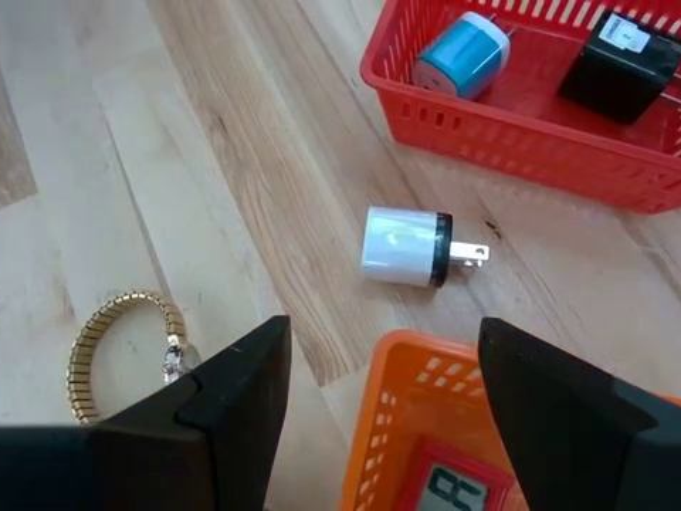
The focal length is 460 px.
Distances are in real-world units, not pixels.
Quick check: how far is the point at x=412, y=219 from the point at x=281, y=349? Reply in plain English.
Just about 11 cm.

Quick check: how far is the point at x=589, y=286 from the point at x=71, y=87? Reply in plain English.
Just about 28 cm.

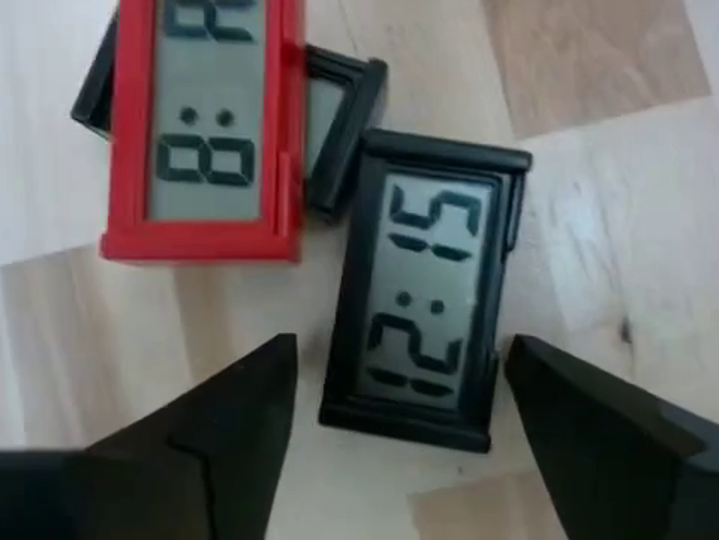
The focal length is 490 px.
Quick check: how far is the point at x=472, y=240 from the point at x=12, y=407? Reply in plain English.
Just about 11 cm.

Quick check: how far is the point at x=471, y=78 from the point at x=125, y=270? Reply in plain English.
Just about 9 cm.

